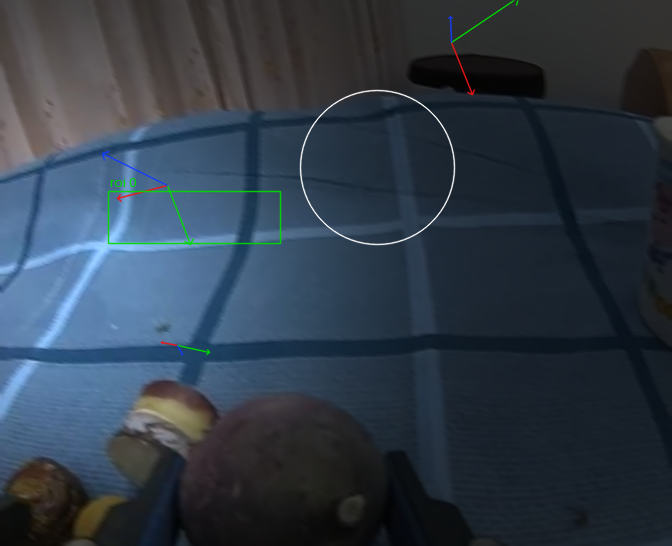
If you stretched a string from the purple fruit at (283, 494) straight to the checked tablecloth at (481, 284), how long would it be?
approximately 0.17 m
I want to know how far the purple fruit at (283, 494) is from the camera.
approximately 0.08 m
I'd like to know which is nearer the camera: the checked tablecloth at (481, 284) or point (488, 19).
the checked tablecloth at (481, 284)
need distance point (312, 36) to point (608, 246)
approximately 1.83 m
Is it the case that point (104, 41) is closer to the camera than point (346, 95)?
yes
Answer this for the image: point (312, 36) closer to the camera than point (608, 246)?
no
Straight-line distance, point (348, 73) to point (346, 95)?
approximately 0.11 m
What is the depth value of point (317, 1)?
approximately 1.76 m
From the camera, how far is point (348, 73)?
approximately 1.98 m
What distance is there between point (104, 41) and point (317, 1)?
approximately 1.07 m
